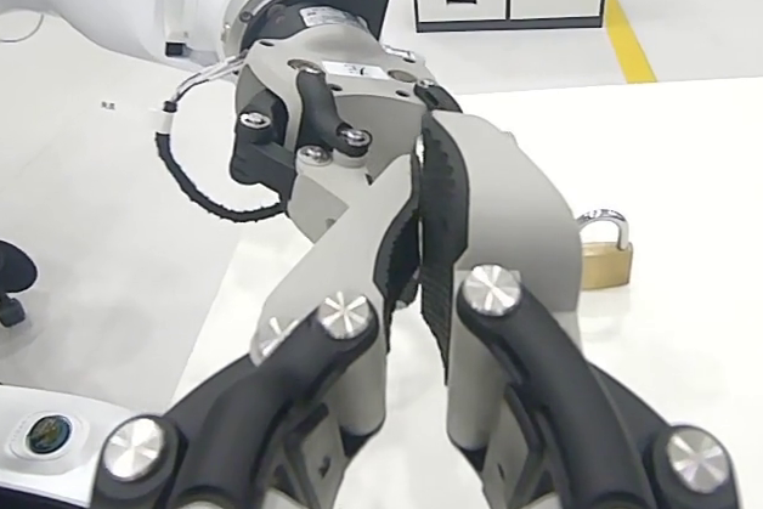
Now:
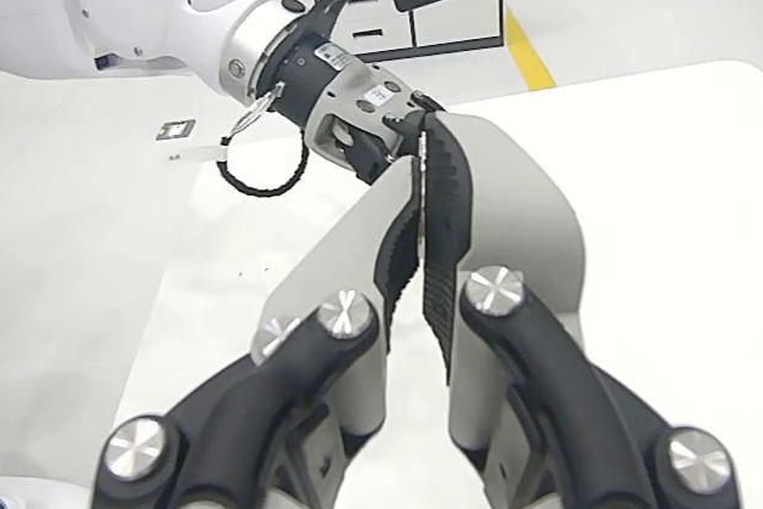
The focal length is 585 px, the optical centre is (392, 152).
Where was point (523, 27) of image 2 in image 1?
[624, 9]
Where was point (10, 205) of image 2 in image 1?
[99, 138]
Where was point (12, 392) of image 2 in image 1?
[86, 315]
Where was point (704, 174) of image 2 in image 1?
out of view
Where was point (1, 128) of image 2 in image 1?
[98, 63]
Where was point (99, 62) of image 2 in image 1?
moved
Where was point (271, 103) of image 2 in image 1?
moved
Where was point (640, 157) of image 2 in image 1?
out of view
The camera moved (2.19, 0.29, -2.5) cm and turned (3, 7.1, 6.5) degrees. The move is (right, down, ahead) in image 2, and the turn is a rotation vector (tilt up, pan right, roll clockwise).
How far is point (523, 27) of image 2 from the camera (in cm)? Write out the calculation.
In image 1: (624, 9)
Lens distortion: small
Without the rotation = (624, 9) rotated by (-3, -7.1, -6.5) degrees = (527, 26)
Disparity in x = 527 - 523 = 4 px, too small to triangulate
Depth: about 270.5 cm
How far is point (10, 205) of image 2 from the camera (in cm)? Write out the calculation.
In image 1: (99, 138)
Lens distortion: too large to triangulate
Depth: about 193.4 cm
